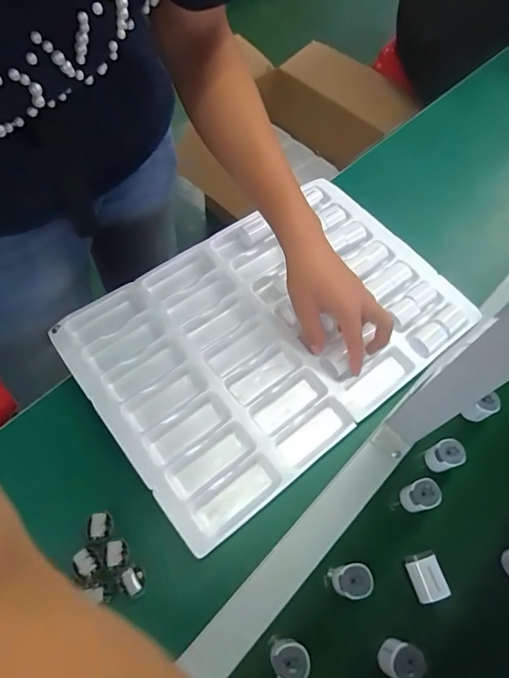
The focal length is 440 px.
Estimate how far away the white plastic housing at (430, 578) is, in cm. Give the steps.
Edges: (417, 554), (437, 602)
True size ~ 5.3 cm
Size in pixels = sqrt((437 - 417)**2 + (602 - 554)**2) = 52 px
Distance from the camera = focal length * true size / size in pixels = 440 * 5.3 / 52 = 44.8 cm
